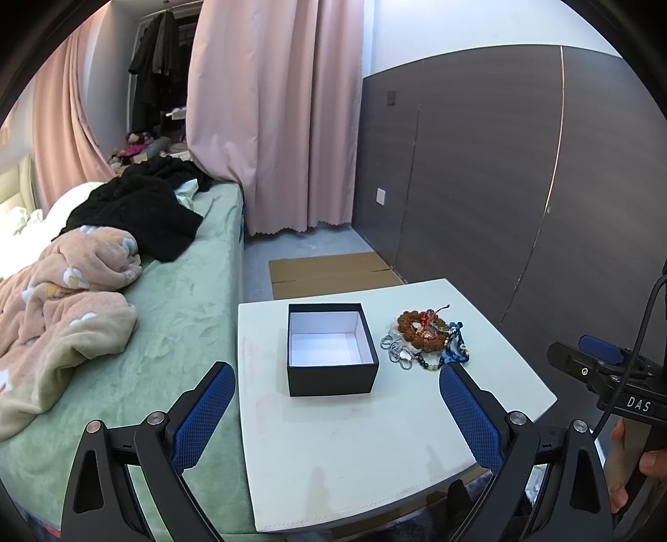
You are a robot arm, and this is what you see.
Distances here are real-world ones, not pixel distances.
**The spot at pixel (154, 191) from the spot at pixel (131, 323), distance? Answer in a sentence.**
They're about 20.6 inches apart.

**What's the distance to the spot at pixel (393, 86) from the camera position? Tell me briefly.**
41.3 inches, roughly.

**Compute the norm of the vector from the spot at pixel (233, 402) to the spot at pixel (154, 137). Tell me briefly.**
Somewhere around 103.4 inches.

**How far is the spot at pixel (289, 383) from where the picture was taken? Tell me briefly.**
About 10.8 inches from the camera.

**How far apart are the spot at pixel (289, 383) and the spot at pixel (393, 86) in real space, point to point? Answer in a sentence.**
I get 58.6 inches.

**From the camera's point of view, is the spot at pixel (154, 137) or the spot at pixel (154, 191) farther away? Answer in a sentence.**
I'd go with the spot at pixel (154, 137).

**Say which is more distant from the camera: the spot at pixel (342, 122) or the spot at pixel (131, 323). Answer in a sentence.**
The spot at pixel (342, 122) is the farther one.

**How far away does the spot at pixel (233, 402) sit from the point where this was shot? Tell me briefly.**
10.8 inches.

